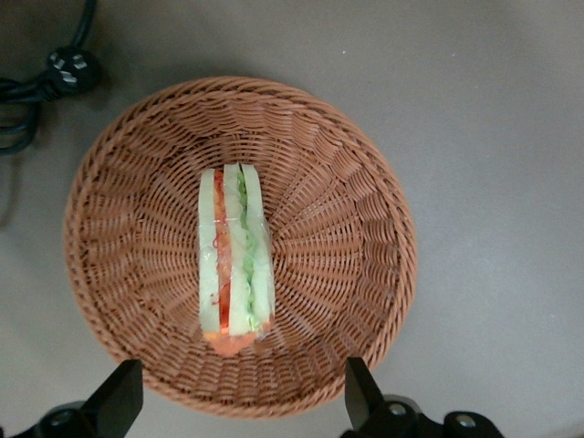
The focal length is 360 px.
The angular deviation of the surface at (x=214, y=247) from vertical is 69 deg.
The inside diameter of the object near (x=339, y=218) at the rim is 26.7 cm.
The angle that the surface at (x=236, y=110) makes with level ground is 59 deg.
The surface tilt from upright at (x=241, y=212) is 50 deg.
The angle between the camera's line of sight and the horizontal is 78 deg.
